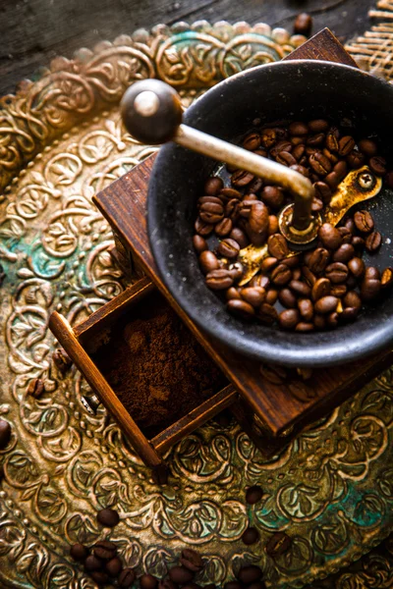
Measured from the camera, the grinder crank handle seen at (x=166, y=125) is twenty-three centimetres away.
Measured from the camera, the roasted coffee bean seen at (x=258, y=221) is twenty-seven centimetres away.
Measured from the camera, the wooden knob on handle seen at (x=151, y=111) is twenty-three centimetres away.
